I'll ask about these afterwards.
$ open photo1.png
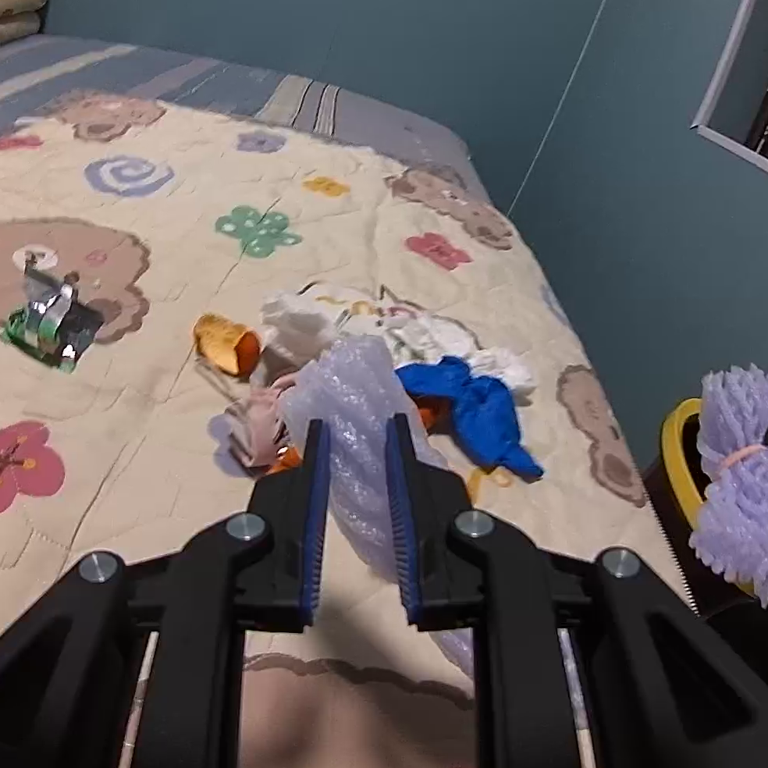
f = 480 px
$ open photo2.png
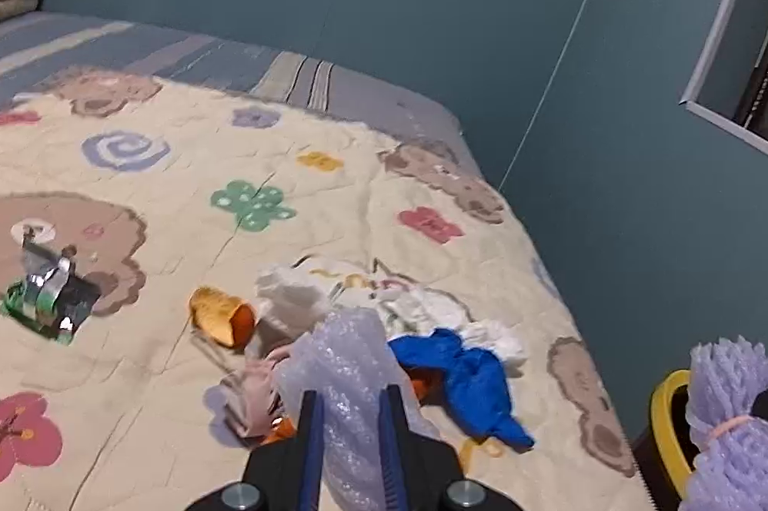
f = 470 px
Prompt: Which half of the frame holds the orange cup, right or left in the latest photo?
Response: Left

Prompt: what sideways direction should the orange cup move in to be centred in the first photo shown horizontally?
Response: Right

